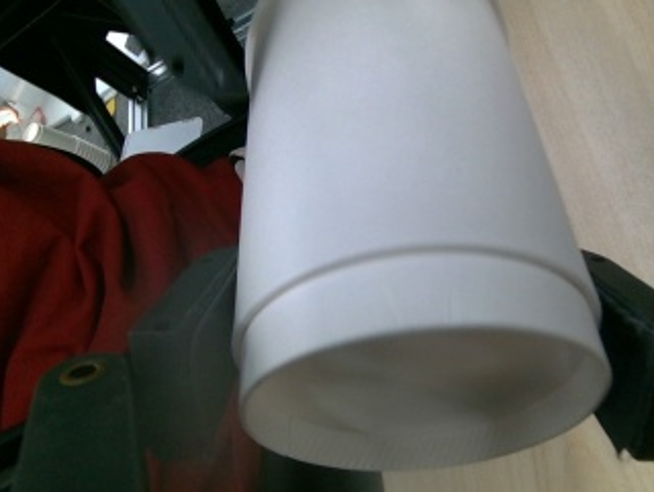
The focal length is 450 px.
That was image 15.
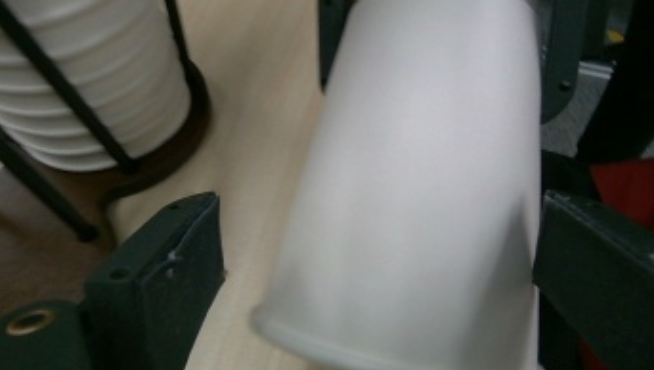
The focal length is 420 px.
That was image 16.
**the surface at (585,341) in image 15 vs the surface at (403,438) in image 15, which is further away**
The surface at (403,438) in image 15

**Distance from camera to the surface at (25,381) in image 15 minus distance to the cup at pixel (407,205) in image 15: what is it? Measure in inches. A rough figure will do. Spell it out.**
Eight inches

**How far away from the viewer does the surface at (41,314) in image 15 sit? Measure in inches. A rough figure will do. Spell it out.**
Eleven inches

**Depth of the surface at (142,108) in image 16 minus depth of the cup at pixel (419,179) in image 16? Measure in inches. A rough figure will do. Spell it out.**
Four inches

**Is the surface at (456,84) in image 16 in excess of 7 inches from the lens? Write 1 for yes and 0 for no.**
0

